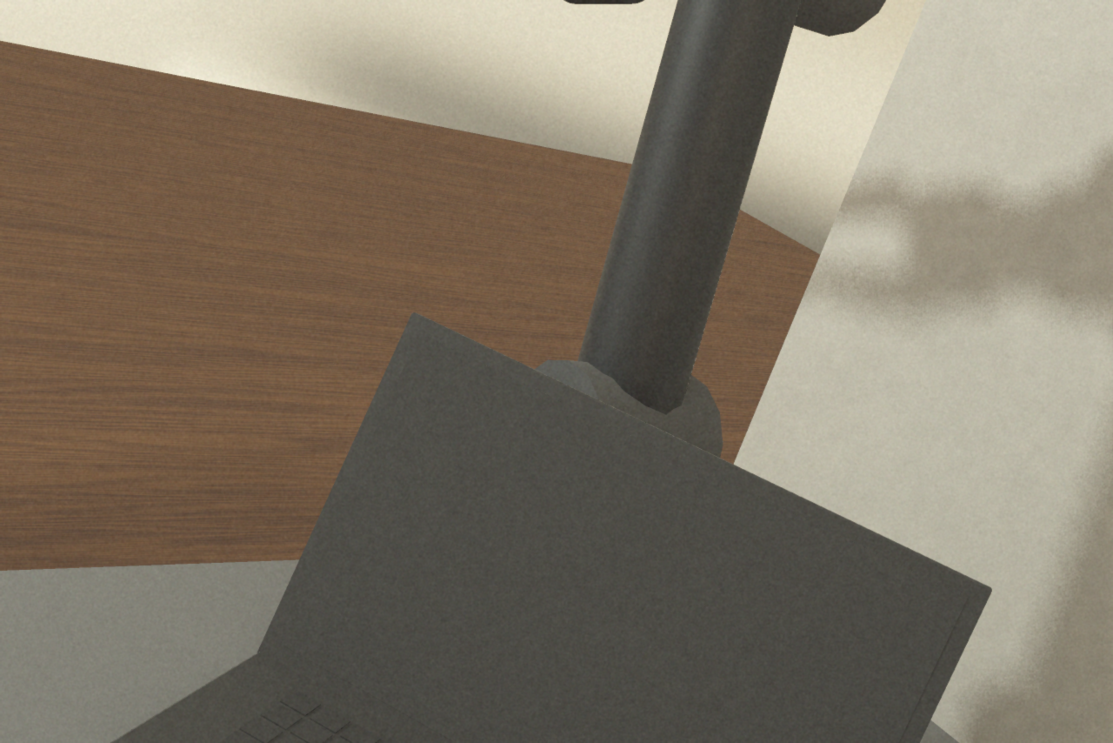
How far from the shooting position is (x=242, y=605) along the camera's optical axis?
0.913 m

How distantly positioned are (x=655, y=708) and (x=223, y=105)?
178.19 inches

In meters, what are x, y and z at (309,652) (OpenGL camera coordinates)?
(-0.135, -0.153, -0.844)

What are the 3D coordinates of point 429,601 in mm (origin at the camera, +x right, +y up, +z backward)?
(-68, -123, -828)

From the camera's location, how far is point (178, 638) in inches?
33.80

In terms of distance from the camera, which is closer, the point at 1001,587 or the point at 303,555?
the point at 303,555

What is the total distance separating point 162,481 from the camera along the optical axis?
2.459m

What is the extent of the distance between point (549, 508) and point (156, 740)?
0.227 meters

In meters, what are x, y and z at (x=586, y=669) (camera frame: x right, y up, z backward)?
(0.016, -0.154, -0.802)

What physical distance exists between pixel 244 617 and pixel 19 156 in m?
3.173

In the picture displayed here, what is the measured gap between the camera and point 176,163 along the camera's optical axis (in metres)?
4.213

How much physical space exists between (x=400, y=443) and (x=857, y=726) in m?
0.281

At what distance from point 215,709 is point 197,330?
241.0 centimetres

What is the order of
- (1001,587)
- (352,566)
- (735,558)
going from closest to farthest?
(735,558) → (352,566) → (1001,587)

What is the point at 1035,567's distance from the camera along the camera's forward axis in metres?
1.033

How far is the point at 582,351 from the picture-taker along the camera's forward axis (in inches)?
34.36

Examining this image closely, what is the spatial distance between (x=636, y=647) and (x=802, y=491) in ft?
1.369

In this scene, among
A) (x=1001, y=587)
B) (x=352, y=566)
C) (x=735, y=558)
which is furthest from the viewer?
(x=1001, y=587)

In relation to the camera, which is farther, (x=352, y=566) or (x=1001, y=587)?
(x=1001, y=587)

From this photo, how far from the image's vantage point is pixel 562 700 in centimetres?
80.4

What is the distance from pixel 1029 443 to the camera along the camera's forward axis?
1041 mm

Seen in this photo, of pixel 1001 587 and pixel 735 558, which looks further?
pixel 1001 587

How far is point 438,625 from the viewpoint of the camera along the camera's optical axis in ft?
2.708
